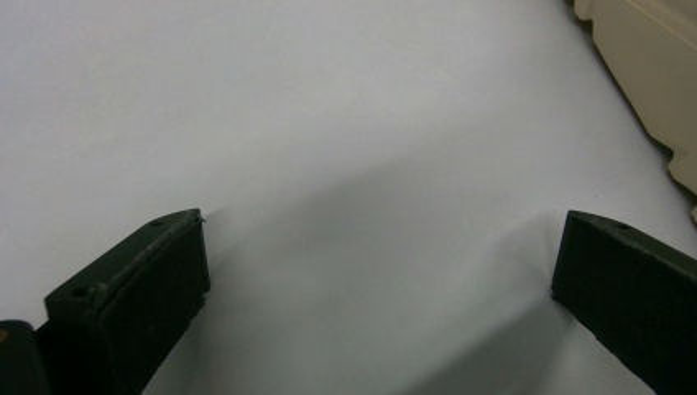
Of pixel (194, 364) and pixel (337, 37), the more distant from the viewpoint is pixel (337, 37).
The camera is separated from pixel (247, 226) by 0.115 m.
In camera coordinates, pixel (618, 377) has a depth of 0.084 m.
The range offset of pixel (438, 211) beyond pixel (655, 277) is 0.052 m.
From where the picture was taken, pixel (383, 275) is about 0.109 m away.
